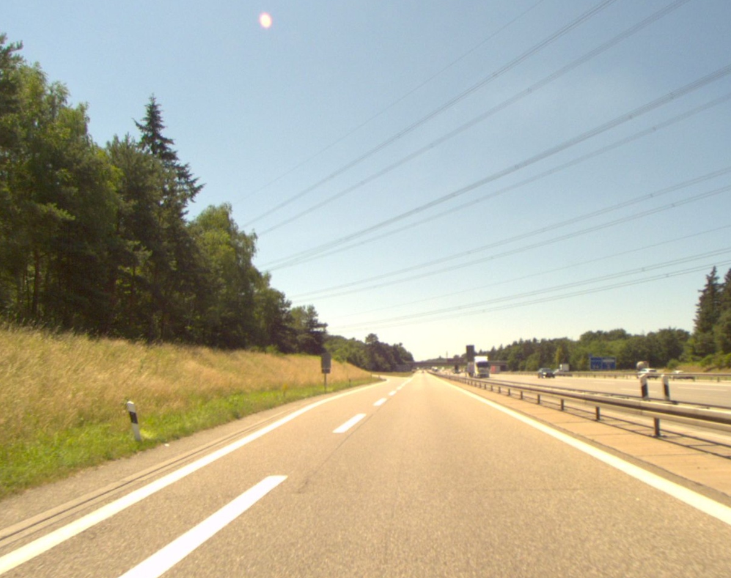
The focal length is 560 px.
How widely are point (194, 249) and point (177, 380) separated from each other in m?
21.1

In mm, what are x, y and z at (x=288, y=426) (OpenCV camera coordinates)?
(-2390, 4346, 17220)

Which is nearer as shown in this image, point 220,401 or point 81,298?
point 220,401

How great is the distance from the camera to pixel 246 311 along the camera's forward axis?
2238 inches

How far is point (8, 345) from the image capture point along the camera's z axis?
1622 centimetres

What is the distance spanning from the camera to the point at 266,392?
105 ft

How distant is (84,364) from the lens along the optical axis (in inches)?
714

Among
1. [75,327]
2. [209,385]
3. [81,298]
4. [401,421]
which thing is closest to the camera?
[401,421]

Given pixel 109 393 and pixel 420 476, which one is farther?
pixel 109 393

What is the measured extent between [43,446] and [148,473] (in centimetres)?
203

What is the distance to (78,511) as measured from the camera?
7.04 metres

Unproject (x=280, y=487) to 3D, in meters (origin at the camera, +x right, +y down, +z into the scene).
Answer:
(-1.25, 2.96, 8.02)

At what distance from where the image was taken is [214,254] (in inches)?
2108

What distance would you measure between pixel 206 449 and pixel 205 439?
160 cm

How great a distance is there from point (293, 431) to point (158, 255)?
2638 centimetres

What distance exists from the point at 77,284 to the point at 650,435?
95.4 feet

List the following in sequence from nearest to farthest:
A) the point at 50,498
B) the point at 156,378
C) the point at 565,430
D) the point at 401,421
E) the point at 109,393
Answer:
the point at 50,498
the point at 565,430
the point at 109,393
the point at 401,421
the point at 156,378

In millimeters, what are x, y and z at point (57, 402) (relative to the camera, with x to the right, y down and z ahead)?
(-7236, 2730, 13373)

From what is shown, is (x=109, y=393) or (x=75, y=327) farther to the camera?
(x=75, y=327)

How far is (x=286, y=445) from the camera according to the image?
12570 mm

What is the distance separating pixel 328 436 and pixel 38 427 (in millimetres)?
6411

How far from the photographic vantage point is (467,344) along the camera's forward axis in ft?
179

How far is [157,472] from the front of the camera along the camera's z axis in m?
9.62
